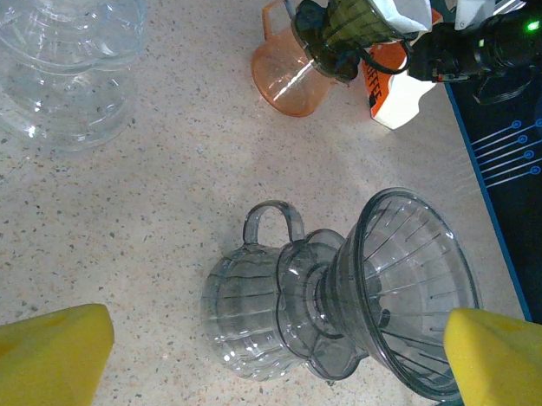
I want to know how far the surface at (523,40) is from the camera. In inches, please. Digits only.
13.0
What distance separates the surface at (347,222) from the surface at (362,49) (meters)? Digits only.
0.197
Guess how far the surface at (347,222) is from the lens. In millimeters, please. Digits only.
420
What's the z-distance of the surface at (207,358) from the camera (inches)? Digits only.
10.4
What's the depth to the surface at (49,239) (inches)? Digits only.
9.1
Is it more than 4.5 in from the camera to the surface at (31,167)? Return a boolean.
true
